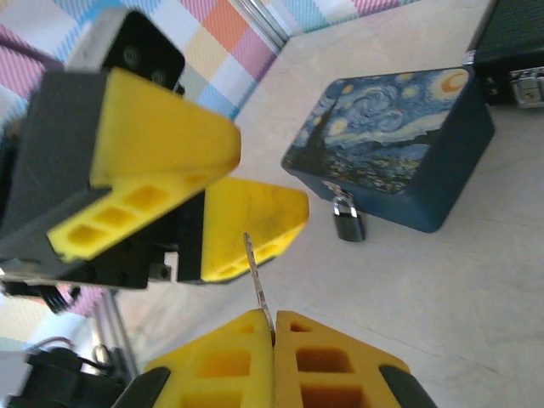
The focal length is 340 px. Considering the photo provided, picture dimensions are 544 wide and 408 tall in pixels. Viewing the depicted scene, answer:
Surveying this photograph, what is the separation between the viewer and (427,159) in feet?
0.843

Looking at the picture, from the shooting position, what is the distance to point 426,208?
0.899 ft

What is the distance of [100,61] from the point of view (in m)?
0.146

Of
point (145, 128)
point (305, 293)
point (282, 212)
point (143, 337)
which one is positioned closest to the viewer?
point (145, 128)

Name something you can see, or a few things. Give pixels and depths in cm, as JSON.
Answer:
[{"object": "table", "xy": [476, 281], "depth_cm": 25.8}, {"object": "painted tin", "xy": [393, 141], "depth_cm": 28.6}, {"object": "black briefcase", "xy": [516, 51], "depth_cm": 26.1}]

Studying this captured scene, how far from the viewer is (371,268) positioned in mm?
327

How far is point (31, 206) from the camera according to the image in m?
0.085

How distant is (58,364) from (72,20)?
0.593 m

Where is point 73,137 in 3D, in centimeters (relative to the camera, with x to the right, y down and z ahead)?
(-5.0, -1.8, 8.6)

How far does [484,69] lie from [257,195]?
250 millimetres

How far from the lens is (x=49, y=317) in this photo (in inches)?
28.63

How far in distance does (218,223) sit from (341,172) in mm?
175

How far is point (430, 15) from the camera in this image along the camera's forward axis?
462 mm

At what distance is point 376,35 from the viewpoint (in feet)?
1.751

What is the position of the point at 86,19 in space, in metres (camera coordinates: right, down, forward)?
(-0.347, -0.354, 0.632)

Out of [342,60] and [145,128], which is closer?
[145,128]

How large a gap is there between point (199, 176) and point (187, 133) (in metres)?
0.012

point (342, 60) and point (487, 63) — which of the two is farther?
point (342, 60)
